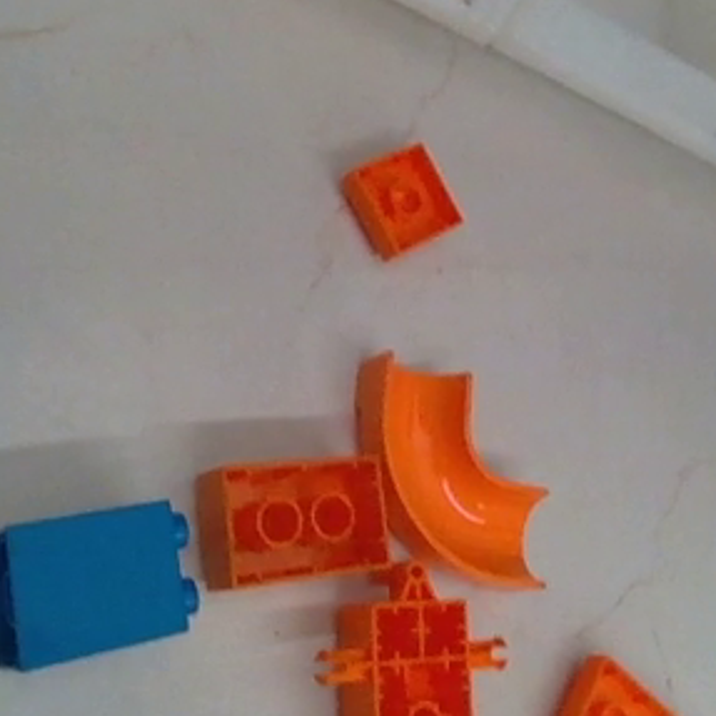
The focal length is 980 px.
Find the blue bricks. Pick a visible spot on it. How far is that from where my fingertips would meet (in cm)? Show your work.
Where the fingertips would meet: pixel (426, 655), depth ≈ 9.4 cm
Blue bricks: pixel (91, 585), depth ≈ 22.1 cm
Forward = object depth − fingertip depth = 22.1 − 9.4 = 12.7 cm
Right of the fingertips ≈ -7.4 cm
Down from the fingertips ≈ 3.2 cm
Total distance = √(forward² + right² + down²) = √(12.7² + (-7.4)² + 3.2²) = 15.0 cm
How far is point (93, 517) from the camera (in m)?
0.23
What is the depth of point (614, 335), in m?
0.38
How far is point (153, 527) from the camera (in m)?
0.23
